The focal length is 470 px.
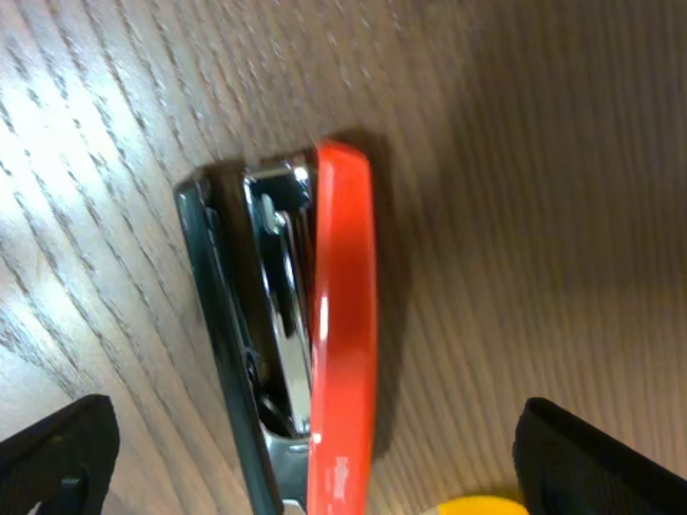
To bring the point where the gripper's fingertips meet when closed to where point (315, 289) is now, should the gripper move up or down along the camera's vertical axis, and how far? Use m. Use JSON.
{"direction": "up", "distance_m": 0.027}

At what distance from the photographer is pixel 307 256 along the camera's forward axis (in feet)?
0.327

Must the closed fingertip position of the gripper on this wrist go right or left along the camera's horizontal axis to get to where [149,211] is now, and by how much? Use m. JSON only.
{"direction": "left", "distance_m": 0.038}

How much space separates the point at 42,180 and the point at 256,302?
0.056 meters

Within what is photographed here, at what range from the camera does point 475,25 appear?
0.334ft

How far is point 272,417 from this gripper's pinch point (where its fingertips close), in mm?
21

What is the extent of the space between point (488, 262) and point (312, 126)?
0.188 feet

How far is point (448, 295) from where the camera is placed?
0.125 meters

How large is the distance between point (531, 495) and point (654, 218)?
0.260 feet

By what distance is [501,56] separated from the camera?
0.344 feet

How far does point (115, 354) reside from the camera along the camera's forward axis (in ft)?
0.381

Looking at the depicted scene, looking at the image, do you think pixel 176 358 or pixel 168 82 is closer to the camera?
pixel 168 82

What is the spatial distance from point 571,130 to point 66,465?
4.99 inches

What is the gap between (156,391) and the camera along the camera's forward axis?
0.399ft

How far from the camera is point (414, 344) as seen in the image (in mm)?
129

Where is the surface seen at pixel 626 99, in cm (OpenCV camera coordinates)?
(6.6, -3.7, 11.3)

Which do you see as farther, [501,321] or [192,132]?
[501,321]

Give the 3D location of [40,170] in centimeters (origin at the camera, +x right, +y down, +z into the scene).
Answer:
(-6.7, -1.9, 9.8)

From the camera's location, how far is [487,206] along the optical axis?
0.117 meters

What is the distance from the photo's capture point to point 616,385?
14.4cm

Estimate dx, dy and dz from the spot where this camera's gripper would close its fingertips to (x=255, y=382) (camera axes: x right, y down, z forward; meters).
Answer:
(-0.014, -0.004, 0.015)

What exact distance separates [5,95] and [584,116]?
0.423ft

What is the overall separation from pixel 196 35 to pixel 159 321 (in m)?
0.068

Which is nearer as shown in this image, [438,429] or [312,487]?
[312,487]

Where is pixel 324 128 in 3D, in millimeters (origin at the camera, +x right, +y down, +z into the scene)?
(-5, -29, 104)

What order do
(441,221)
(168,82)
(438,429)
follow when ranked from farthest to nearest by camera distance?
1. (438,429)
2. (441,221)
3. (168,82)

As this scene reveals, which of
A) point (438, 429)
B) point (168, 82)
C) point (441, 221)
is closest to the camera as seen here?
point (168, 82)
